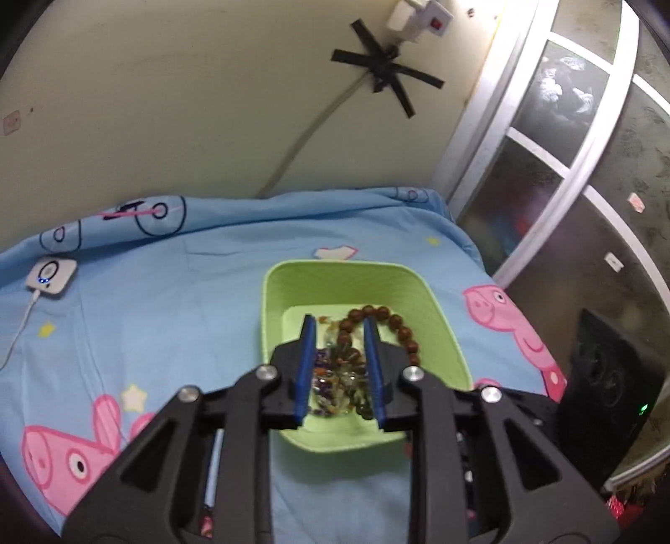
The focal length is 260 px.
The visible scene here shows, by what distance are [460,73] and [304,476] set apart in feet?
2.050

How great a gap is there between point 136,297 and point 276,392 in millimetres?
240

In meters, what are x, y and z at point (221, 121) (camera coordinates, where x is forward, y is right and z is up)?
(0.247, -0.137, 0.170)

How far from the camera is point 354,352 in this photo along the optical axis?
0.225 meters

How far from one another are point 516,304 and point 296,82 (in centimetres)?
57.2

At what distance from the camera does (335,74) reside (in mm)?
270

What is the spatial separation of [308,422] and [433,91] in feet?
1.684

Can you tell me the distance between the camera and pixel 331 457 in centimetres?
17.0

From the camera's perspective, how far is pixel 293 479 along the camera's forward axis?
14.9 centimetres

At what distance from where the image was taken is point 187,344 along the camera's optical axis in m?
0.204

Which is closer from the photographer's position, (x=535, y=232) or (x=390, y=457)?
(x=390, y=457)

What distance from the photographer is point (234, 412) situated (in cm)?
5.9

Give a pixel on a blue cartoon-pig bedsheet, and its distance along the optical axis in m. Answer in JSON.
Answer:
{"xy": [167, 301], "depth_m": 0.225}

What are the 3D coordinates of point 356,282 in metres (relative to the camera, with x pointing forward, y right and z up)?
(0.276, 0.020, -0.018)

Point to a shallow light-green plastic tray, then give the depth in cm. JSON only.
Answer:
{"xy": [356, 275], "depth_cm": 27.2}

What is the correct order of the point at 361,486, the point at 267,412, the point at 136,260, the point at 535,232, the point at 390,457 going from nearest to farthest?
the point at 267,412
the point at 361,486
the point at 390,457
the point at 136,260
the point at 535,232

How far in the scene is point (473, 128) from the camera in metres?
0.430

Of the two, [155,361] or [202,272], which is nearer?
[155,361]

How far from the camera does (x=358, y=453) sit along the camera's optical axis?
177 mm
